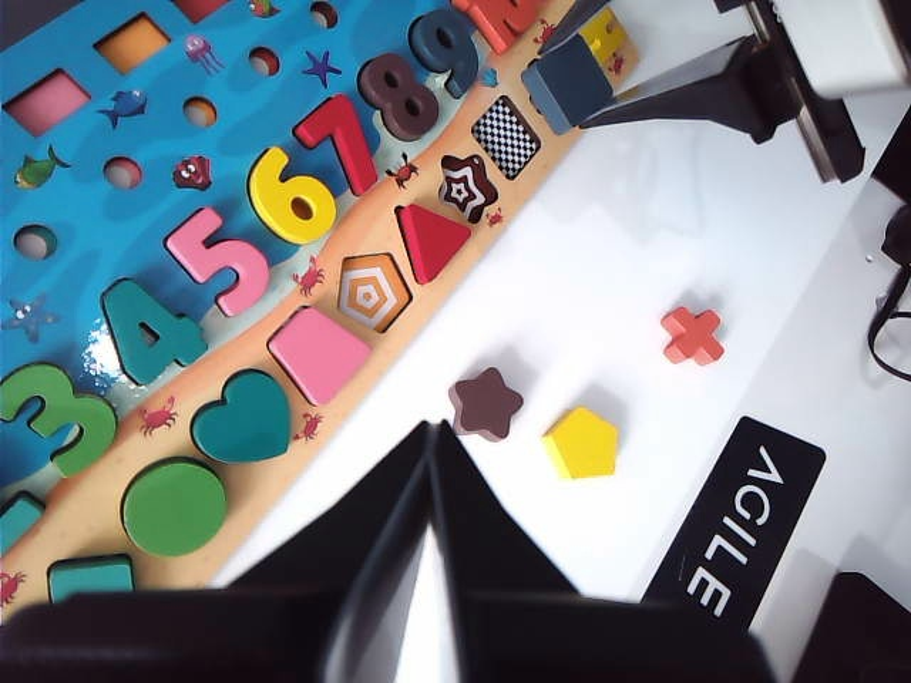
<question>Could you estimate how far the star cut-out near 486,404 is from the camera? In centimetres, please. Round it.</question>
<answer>29</answer>
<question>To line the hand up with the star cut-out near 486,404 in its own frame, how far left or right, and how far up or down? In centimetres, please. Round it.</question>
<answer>right by 1 / down by 8</answer>
